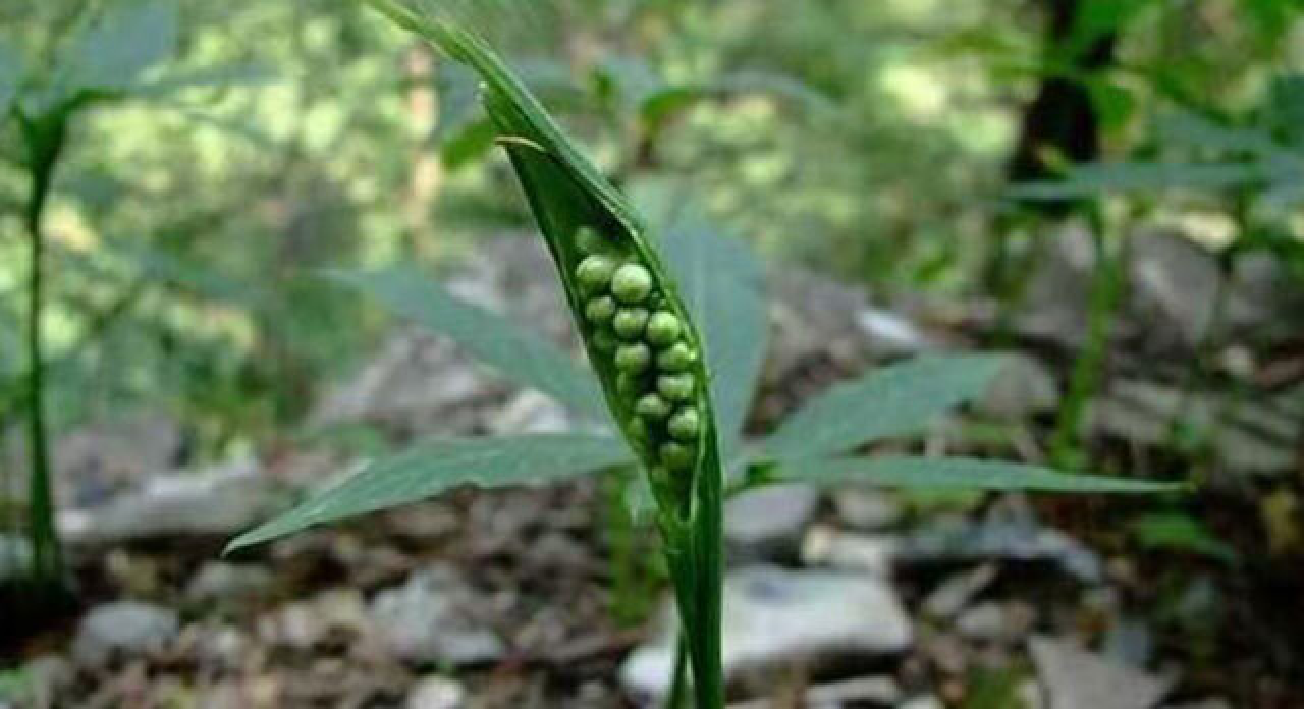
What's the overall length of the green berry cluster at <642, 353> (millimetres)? 28 millimetres
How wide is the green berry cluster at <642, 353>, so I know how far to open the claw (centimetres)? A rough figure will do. 1 centimetre
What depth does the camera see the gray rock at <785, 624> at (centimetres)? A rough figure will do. 39 centimetres
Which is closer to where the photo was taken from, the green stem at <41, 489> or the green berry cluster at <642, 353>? the green berry cluster
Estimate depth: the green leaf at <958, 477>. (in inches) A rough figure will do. 12 inches
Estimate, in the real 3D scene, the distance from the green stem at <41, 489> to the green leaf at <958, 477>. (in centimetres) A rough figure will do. 15 centimetres
